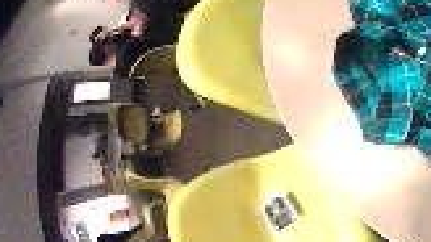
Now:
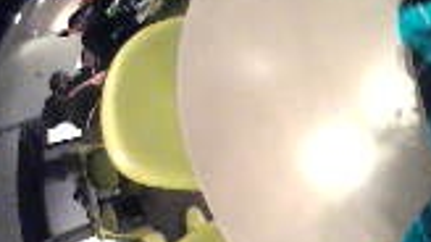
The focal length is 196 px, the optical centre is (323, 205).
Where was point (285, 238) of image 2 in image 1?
[329, 111]
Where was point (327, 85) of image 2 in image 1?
hidden
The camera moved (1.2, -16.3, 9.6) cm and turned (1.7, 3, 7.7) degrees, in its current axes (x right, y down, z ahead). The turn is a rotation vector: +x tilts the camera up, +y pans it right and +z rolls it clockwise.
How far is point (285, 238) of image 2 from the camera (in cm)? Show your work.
Same point in image 1: (329, 111)
Lens distortion: too large to triangulate
Estimated depth ~ 18.6 cm
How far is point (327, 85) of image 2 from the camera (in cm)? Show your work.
Same point in image 1: hidden, so can't triangulate
Estimated depth ~ 13.2 cm
